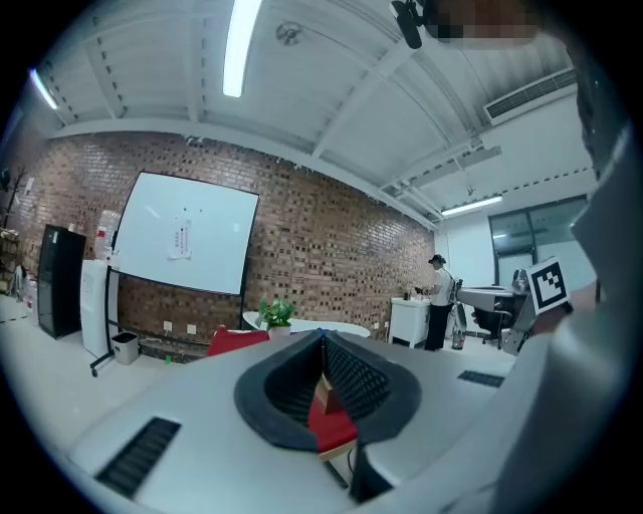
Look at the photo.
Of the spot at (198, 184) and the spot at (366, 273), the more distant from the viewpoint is the spot at (366, 273).
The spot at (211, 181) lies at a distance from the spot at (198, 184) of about 45 cm.
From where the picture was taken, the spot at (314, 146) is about 234 cm away.
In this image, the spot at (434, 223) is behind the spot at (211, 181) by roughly 265 cm.
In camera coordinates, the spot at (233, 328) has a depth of 157 cm.
